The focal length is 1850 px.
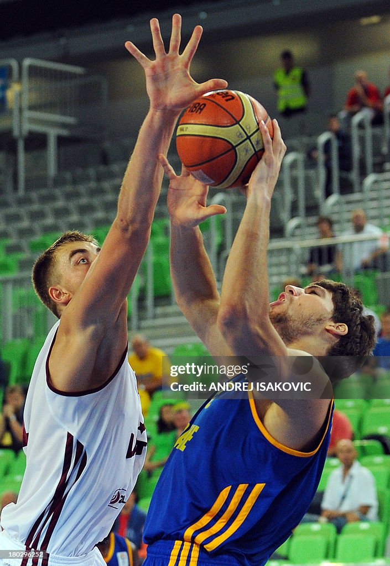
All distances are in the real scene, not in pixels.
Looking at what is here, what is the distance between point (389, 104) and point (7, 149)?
52.0 feet

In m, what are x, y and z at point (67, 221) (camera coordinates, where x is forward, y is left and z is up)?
(29.36, 2.03, 0.98)

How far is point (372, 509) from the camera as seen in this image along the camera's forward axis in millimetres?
13562

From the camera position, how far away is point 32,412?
691 cm

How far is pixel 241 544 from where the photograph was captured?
674cm

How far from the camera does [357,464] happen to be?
1384 cm

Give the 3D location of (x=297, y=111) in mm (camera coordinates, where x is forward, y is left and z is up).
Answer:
(31500, -1753, 2926)

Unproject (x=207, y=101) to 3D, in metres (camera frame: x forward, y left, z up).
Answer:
(7.04, -0.05, 0.69)

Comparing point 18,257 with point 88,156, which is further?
point 88,156

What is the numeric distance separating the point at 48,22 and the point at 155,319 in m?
19.3

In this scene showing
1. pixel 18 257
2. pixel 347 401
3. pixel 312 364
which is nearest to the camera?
pixel 312 364

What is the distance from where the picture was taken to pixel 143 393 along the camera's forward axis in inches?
710

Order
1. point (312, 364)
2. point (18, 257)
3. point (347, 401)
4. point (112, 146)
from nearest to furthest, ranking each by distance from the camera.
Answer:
point (312, 364) → point (347, 401) → point (18, 257) → point (112, 146)

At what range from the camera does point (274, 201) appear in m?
25.7

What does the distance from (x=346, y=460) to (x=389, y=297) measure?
4759 mm

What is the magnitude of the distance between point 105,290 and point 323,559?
7053 millimetres

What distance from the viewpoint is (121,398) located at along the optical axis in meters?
6.85

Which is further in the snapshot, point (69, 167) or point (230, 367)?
point (69, 167)

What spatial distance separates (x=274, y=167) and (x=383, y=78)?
29.2m

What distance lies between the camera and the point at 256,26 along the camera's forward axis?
1426 inches

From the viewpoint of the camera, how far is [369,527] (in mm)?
13000

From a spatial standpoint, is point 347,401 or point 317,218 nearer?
point 347,401

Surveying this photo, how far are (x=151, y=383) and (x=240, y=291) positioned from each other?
12326 millimetres
